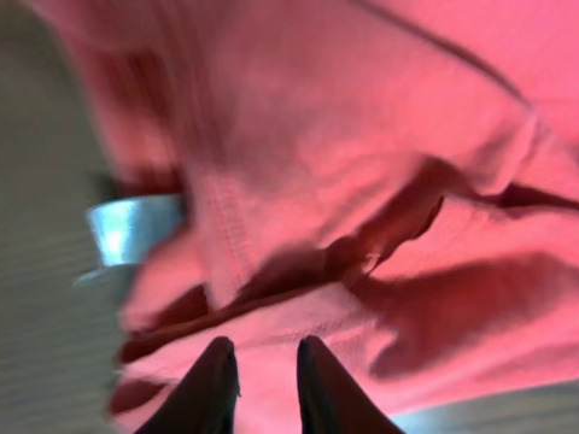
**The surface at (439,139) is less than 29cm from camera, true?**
yes

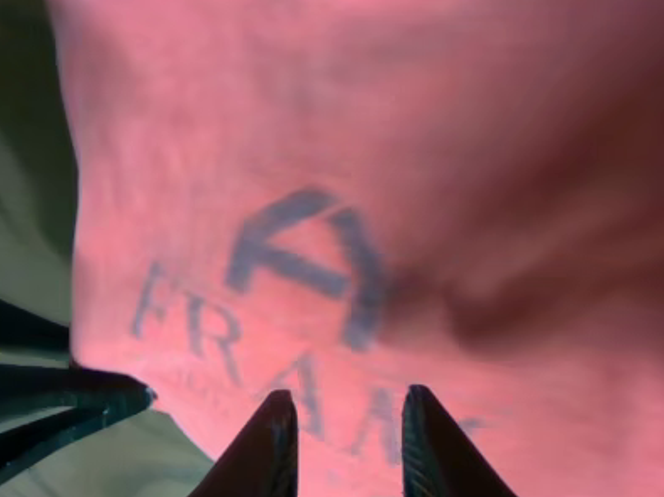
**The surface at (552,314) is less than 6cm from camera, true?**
no

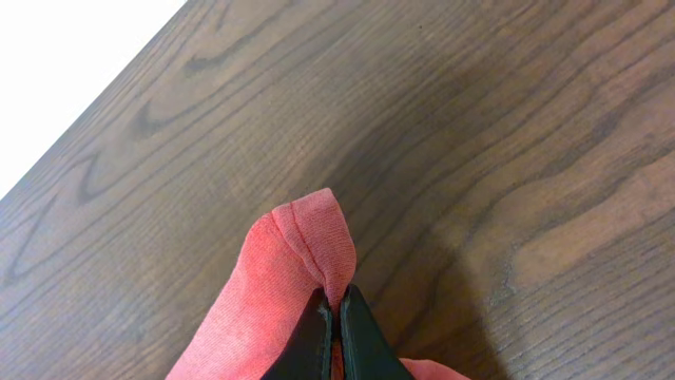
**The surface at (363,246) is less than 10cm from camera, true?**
no

